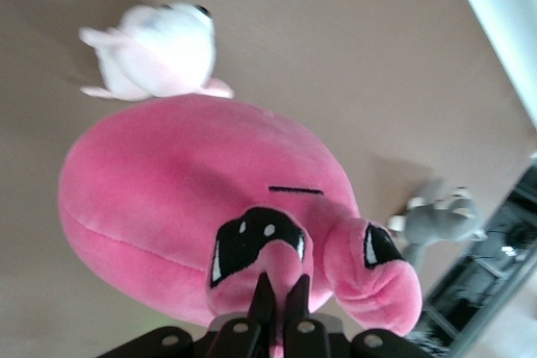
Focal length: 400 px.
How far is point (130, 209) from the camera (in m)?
0.196
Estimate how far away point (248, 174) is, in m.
0.208
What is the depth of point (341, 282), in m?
0.188
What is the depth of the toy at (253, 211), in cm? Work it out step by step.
True size ≈ 15.2 cm
Opposite edges: (59, 203), (361, 217)
Size in pixels = √((361 − 59)² + (217 − 203)²) = 302 px
Depth = focal length × true size / size in pixels = 400 × 15.2 / 302 = 20.1 cm
